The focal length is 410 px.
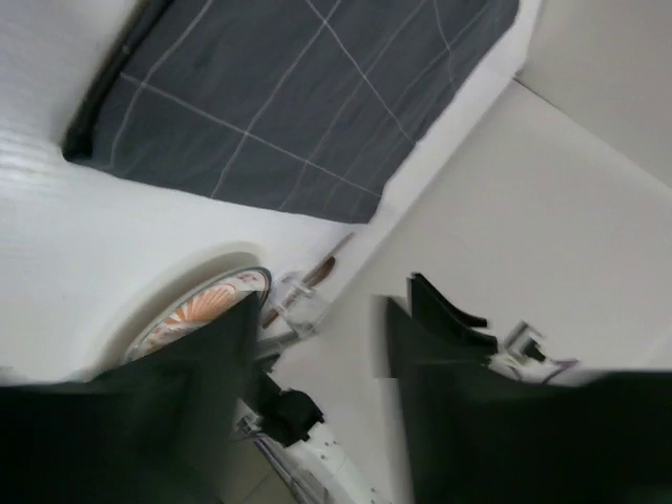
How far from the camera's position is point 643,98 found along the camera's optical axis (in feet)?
2.13

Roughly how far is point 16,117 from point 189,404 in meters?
0.16

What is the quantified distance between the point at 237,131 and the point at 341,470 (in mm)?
604

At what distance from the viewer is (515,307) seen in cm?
89.1

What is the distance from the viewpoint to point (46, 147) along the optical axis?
0.594ft

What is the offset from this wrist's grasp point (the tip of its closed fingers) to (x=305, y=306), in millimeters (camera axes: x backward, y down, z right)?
(-610, 75, -51)

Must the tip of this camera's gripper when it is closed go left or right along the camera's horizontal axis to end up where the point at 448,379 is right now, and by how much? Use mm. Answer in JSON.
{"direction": "right", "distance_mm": 26}

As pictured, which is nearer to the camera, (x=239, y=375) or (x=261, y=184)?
(x=239, y=375)

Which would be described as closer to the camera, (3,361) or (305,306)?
(3,361)

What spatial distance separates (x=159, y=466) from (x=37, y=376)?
0.29m

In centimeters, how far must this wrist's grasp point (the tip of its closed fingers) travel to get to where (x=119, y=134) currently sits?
13.6

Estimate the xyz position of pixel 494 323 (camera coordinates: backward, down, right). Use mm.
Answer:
(-903, 149, 347)

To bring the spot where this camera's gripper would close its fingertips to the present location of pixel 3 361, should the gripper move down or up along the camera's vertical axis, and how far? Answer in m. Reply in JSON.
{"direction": "down", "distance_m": 0.049}

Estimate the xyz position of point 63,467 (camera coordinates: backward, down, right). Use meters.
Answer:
(-0.048, 0.025, -0.032)

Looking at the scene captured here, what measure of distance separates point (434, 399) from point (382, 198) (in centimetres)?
62.4

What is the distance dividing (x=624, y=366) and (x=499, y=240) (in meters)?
0.35

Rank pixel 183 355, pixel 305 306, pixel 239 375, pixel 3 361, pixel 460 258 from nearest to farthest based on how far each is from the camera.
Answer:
1. pixel 183 355
2. pixel 239 375
3. pixel 3 361
4. pixel 305 306
5. pixel 460 258

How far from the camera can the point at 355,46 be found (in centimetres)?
31.1

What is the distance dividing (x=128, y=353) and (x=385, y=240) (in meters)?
0.65

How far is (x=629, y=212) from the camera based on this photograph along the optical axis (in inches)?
32.74

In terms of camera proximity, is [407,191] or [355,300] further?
[355,300]

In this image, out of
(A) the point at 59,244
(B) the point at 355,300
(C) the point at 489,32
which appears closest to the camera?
(A) the point at 59,244

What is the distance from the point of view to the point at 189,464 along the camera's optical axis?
0.08 metres

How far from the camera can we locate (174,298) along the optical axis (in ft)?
1.20

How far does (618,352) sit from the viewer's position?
2.714 ft

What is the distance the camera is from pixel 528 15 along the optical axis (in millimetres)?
616

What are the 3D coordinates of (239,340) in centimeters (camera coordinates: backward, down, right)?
(-11.4, 2.3, -2.7)
